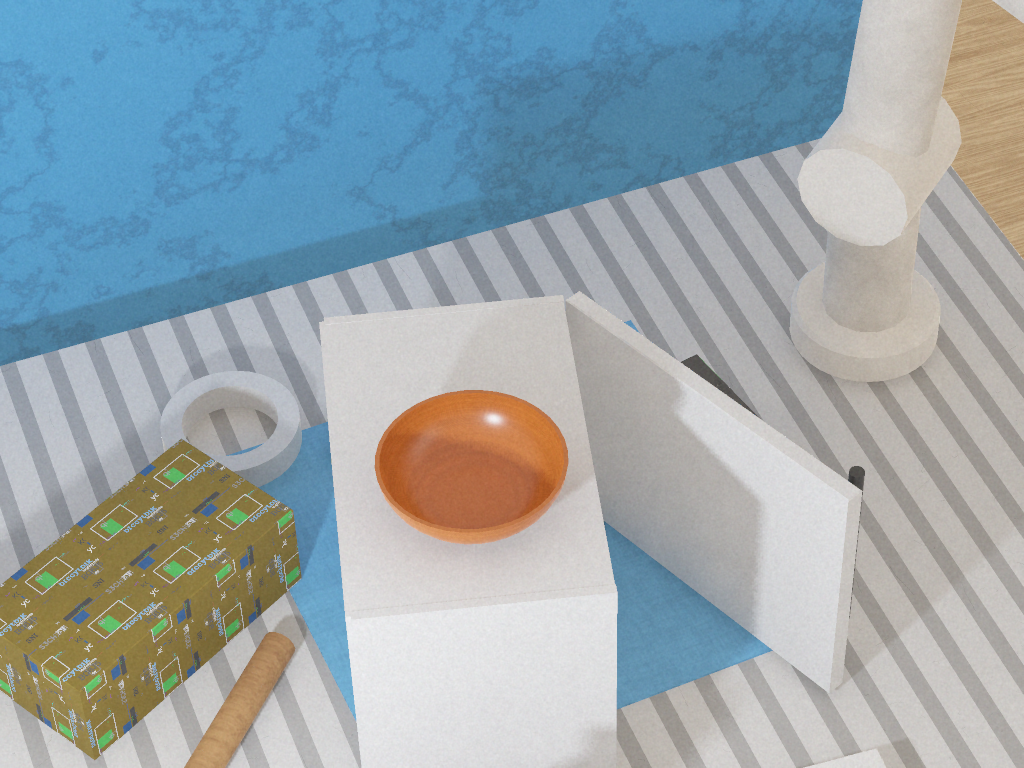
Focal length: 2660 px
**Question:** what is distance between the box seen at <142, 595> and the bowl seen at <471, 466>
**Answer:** 0.3 meters

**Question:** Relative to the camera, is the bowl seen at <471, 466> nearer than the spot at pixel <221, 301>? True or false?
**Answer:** True

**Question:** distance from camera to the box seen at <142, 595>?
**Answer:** 1.9 meters

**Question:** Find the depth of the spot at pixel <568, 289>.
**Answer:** 2.2 meters

